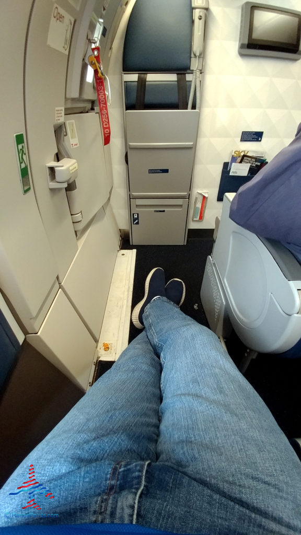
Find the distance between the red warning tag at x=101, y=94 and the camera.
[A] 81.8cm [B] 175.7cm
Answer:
A
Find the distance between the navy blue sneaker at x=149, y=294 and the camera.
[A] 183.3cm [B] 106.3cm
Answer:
B
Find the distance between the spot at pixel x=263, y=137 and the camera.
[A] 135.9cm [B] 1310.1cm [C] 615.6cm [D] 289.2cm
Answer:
A
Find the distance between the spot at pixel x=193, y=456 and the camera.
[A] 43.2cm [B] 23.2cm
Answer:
A
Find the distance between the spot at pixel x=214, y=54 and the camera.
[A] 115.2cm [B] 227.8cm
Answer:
A
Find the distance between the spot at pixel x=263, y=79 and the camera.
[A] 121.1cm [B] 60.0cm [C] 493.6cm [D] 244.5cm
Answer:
A
